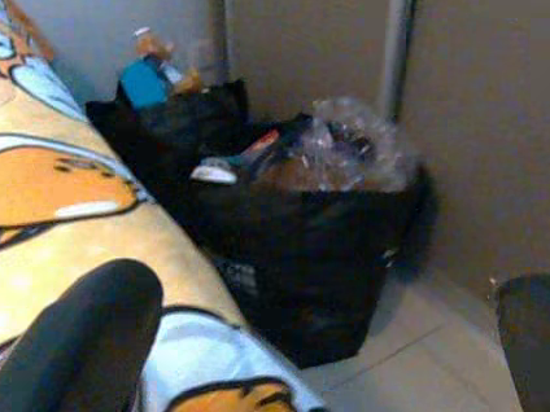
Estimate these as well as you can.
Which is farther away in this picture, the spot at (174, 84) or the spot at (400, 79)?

The spot at (174, 84).

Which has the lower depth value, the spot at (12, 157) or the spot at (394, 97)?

The spot at (12, 157).

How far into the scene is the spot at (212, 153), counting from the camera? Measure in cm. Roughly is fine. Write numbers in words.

One hundred fifteen centimetres.

